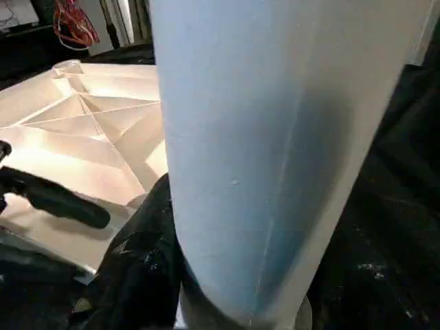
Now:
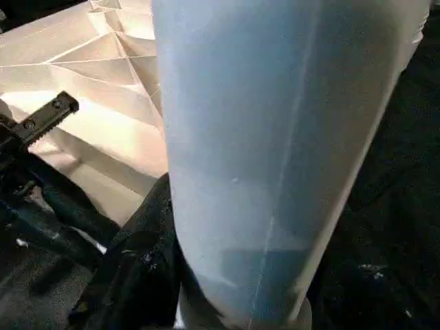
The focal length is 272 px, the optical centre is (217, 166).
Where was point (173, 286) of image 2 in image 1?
on the gripper
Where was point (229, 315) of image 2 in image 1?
moved
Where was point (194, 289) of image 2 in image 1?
on the gripper
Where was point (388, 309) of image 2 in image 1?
on the gripper
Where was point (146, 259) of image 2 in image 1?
on the gripper
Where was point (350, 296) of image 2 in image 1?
on the gripper
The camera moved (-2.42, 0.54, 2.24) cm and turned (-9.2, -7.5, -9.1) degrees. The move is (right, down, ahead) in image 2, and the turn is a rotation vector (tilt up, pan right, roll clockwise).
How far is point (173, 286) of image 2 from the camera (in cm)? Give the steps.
Same point in image 1: it moves with the camera, so can't triangulate
Estimated depth ≈ 7.1 cm
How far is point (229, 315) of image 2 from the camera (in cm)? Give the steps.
Same point in image 1: it moved, so can't triangulate
Estimated depth ≈ 7.4 cm
